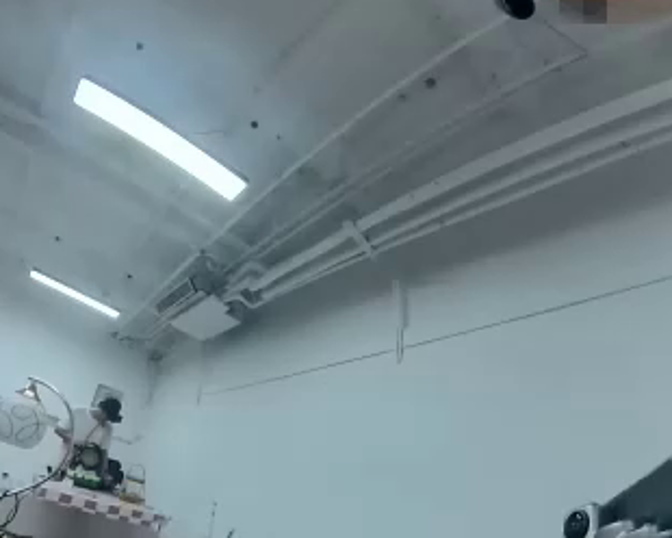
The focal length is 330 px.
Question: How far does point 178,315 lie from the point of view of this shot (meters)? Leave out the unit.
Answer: 3.28

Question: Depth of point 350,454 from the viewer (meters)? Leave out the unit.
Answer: 1.95

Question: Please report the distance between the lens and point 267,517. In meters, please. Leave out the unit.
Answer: 1.91

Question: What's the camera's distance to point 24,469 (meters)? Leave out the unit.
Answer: 2.46

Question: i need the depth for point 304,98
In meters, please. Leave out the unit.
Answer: 2.50

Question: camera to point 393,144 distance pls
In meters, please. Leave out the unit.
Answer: 2.80

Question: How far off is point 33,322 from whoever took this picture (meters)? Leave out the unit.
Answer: 3.45

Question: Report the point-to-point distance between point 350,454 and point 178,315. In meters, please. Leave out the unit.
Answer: 2.38

